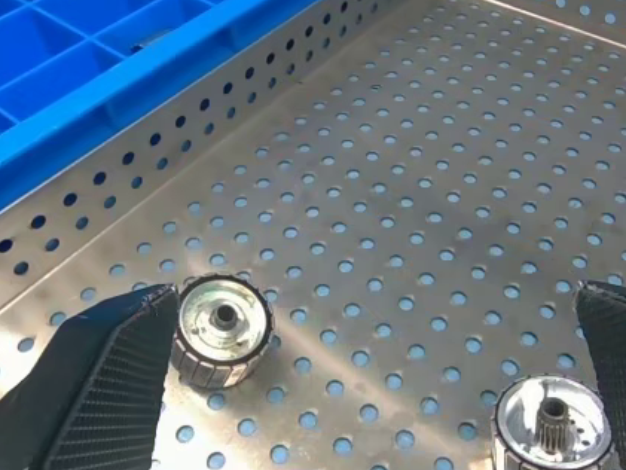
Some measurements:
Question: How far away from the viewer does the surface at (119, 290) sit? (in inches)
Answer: 10.5

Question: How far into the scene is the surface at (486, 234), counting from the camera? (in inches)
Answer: 11.2

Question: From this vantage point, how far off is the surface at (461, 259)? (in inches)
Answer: 10.8

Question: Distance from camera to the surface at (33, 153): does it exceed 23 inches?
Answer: no

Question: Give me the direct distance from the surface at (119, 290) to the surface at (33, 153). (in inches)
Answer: 2.8

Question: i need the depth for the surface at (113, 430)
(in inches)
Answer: 2.8

